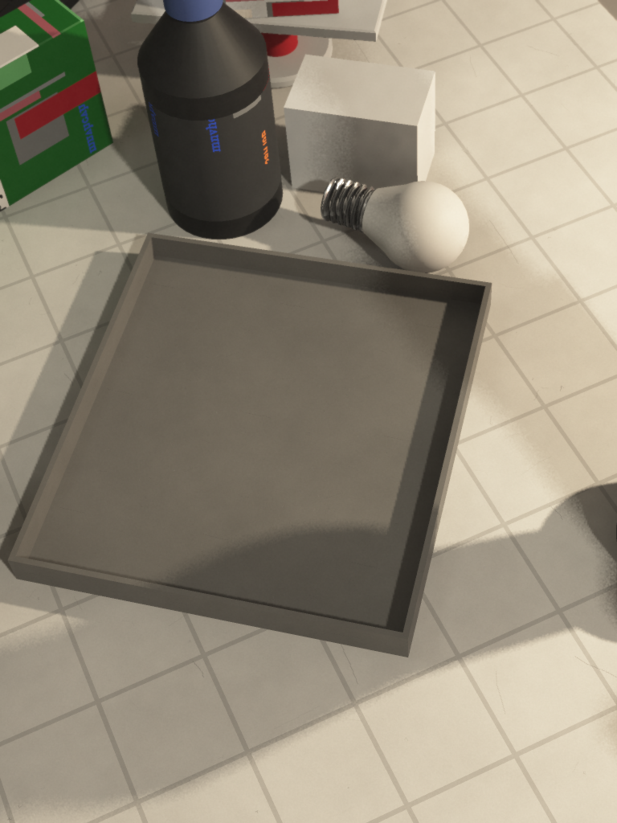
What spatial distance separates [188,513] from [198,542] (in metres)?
0.02

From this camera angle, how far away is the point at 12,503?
2.336 feet

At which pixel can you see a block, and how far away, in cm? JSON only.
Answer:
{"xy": [359, 123], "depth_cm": 77.4}

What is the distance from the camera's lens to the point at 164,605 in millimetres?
668

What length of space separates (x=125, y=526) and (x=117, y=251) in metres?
0.19

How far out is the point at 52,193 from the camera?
0.84 meters

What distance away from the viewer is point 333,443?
71.7 cm

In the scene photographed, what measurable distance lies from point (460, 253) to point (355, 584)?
21.8 cm

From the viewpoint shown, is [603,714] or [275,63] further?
[275,63]

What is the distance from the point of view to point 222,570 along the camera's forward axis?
0.68 meters

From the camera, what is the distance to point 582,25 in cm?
89.6

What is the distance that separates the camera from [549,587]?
2.178 ft

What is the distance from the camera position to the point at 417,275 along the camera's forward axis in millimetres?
759

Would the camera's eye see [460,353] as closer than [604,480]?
No

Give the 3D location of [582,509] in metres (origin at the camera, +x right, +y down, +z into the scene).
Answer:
(0.132, 0.048, 0.688)

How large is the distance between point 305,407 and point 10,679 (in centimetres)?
20.0

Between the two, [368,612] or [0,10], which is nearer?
[368,612]

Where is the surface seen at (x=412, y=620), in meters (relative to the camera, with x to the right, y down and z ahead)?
(0.047, 0.094, 0.640)
